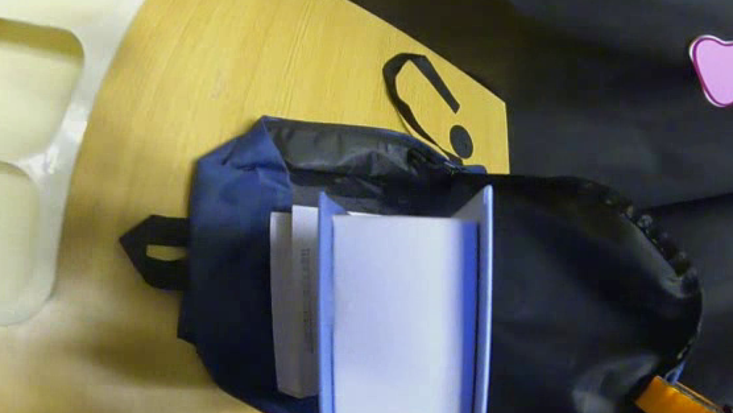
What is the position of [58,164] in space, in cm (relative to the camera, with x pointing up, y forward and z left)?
(2.4, 14.3, 13.0)

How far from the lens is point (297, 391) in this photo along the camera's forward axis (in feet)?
1.031

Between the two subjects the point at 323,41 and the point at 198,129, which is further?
the point at 323,41

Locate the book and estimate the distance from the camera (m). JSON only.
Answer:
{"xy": [402, 367], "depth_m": 0.091}

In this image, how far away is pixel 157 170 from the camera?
0.315 m

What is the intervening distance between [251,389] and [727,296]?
92.2 centimetres

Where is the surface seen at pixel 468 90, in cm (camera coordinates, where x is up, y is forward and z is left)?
(21.9, 65.4, -16.2)

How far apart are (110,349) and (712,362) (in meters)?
1.057

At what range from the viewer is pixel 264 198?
344 mm

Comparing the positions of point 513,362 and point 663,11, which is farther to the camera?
point 663,11

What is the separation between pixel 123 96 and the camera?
0.301 metres

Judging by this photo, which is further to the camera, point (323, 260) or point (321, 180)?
point (321, 180)

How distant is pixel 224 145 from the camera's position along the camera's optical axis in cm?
34.9

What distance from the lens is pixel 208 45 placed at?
36.3 centimetres

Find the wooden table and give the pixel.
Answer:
[0, 408]

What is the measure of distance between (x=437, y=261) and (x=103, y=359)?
0.285 meters

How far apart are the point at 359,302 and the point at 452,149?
0.521m

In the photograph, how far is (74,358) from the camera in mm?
235

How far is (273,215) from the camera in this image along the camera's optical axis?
0.343 m
